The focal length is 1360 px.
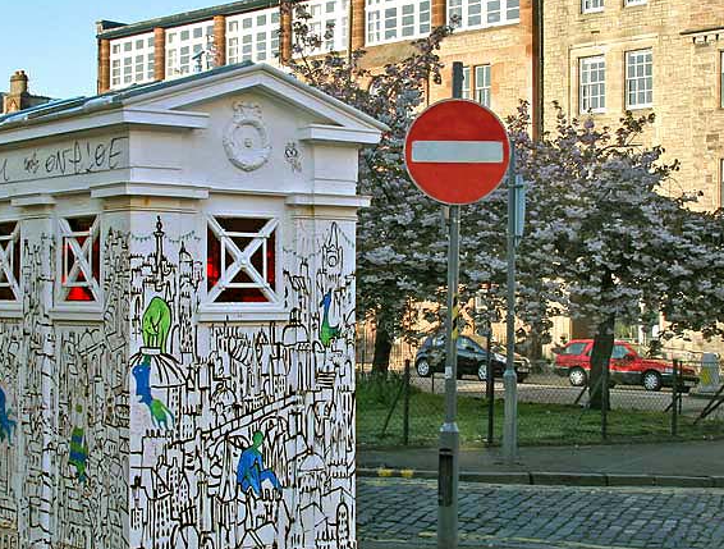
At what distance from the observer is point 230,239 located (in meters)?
7.57

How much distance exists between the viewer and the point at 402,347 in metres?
49.1

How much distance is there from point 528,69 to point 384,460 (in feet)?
113

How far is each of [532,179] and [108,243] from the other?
732 inches

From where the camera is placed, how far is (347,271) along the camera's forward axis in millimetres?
8003

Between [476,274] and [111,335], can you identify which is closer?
[111,335]

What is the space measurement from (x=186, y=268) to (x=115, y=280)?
38 cm

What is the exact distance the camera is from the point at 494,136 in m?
9.94

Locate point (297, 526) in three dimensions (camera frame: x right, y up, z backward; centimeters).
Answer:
(-37, -144, -781)

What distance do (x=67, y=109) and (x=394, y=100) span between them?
2080cm

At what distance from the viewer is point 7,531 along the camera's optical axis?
27.2 feet

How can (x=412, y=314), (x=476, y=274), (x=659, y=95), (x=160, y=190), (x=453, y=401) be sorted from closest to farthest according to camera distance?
(x=160, y=190)
(x=453, y=401)
(x=476, y=274)
(x=412, y=314)
(x=659, y=95)

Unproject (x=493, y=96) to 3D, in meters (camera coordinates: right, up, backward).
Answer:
(4.90, 6.65, -50.45)

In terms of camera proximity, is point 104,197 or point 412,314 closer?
point 104,197

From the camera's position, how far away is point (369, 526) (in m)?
11.7

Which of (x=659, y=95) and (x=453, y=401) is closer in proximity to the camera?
(x=453, y=401)

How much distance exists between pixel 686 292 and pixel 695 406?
3.30 meters

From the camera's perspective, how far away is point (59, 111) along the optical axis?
7.68 meters

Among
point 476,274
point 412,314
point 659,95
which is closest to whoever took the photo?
point 476,274

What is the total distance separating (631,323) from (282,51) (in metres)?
28.1

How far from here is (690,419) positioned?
921 inches

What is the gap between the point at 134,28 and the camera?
66728mm

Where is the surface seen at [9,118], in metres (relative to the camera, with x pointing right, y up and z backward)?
(-2.14, 0.95, -8.33)
